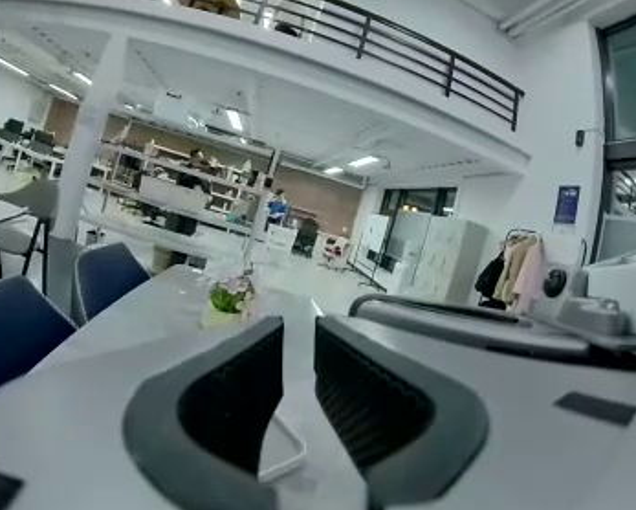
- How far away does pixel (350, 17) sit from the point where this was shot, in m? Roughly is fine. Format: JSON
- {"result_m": 2.71}
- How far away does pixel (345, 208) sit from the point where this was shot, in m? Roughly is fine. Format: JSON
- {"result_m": 6.51}
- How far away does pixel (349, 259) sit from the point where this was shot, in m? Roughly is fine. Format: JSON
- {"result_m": 6.76}
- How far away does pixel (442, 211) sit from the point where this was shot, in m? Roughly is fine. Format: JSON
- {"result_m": 5.53}
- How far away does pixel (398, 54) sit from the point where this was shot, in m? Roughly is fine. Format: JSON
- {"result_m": 2.92}
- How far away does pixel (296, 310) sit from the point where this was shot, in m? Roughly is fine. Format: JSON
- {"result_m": 1.14}
